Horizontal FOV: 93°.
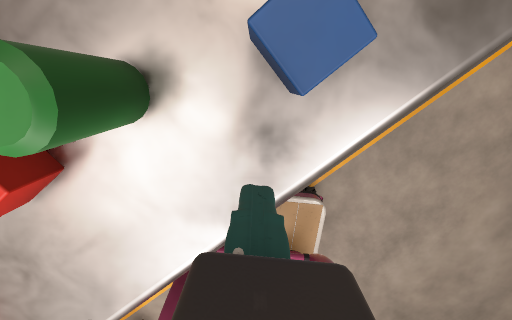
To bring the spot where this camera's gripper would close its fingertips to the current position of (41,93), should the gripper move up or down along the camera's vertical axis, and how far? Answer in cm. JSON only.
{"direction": "up", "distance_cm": 5.1}

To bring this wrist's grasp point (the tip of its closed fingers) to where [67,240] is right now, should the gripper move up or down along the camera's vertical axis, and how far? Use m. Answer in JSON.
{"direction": "down", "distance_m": 0.049}

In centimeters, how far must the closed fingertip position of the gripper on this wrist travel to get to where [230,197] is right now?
5.0

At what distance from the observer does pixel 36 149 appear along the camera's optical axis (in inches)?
4.11

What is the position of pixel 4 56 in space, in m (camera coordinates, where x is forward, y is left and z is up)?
(0.091, 0.094, 0.039)

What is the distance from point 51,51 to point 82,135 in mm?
40

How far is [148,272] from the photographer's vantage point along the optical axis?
234 mm

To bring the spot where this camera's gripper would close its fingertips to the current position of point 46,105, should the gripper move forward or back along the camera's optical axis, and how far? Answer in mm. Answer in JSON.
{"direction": "back", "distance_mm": 69}

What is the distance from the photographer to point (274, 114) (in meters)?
0.189

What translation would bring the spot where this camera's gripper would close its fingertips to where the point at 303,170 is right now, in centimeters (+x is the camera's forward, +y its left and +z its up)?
(3.6, -3.9, 1.6)

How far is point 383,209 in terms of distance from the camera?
1127mm

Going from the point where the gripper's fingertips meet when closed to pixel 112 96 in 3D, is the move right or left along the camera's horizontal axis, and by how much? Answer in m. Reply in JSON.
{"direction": "left", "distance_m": 0.081}

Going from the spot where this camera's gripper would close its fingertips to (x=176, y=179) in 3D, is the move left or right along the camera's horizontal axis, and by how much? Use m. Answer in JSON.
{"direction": "left", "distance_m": 0.067}

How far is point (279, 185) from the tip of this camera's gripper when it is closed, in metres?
0.045

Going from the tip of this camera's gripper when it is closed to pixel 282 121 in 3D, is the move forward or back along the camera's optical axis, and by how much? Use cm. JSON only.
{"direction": "forward", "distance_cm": 2.4}

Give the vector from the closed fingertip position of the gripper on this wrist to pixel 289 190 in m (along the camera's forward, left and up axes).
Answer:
(0.042, -0.028, -0.001)

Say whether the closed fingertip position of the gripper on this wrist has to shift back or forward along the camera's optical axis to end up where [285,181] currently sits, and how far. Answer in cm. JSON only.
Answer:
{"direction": "forward", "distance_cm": 3.9}

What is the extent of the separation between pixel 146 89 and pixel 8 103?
0.092 metres

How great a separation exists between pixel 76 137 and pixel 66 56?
0.039 meters

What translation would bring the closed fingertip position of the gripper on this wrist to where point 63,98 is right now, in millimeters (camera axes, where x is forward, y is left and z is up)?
(-64, 82, 51)
